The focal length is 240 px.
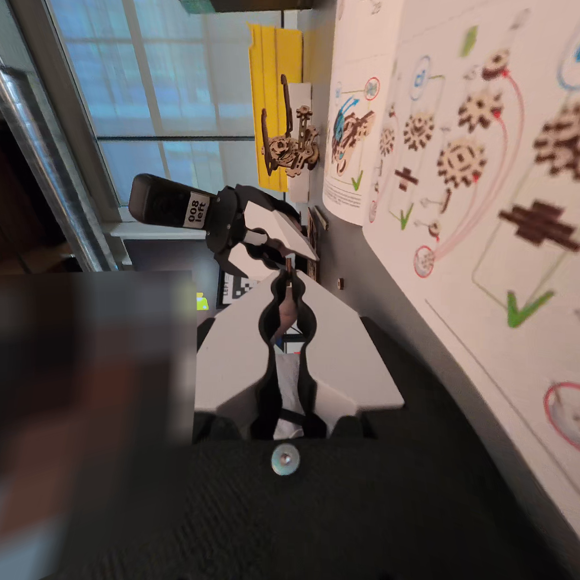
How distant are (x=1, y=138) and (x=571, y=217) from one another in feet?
11.387

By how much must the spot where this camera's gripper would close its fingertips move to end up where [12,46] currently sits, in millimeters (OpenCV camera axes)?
(-1936, -1684, 1546)

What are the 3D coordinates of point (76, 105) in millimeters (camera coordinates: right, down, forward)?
(-2092, -1808, 2381)

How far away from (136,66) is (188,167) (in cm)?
91.2

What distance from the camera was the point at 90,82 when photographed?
7.742ft

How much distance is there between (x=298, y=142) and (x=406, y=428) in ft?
1.036

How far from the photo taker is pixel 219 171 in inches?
110.53

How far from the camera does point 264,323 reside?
95mm

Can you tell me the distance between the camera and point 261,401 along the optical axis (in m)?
0.072

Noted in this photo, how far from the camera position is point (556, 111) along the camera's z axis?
3.9 cm

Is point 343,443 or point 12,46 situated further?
point 12,46

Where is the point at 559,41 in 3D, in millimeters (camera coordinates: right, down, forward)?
(43, -40, 39)

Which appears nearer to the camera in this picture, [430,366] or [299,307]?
[430,366]

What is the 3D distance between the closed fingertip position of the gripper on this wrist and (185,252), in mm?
1692

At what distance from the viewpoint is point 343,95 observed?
0.401 feet

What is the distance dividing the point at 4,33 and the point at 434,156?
3.045 m

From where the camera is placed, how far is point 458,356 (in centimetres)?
6.3

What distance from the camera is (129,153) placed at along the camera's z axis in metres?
2.685

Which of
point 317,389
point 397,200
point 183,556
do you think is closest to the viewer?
point 183,556

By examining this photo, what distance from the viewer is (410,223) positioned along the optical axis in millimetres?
85

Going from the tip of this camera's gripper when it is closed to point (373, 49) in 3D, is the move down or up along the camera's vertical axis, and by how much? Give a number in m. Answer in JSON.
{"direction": "up", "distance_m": 0.086}

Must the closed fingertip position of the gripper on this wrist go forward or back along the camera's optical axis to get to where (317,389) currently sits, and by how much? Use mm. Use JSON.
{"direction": "back", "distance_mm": 84}

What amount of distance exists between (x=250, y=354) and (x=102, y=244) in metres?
3.206

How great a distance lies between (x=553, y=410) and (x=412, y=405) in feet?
0.092

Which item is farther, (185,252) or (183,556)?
(185,252)

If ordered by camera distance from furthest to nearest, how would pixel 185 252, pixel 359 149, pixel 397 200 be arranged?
pixel 185 252
pixel 359 149
pixel 397 200

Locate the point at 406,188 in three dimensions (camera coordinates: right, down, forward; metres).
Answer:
(0.041, -0.036, 0.086)
